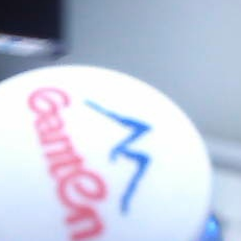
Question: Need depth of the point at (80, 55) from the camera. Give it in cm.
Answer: 54.6 cm

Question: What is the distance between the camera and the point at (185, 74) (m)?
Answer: 0.524 m

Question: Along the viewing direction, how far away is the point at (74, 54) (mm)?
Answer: 548 mm

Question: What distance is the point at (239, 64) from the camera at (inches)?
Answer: 19.8 in

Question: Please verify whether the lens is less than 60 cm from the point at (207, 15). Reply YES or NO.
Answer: YES

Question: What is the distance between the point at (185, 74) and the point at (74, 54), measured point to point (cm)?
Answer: 13.0 cm

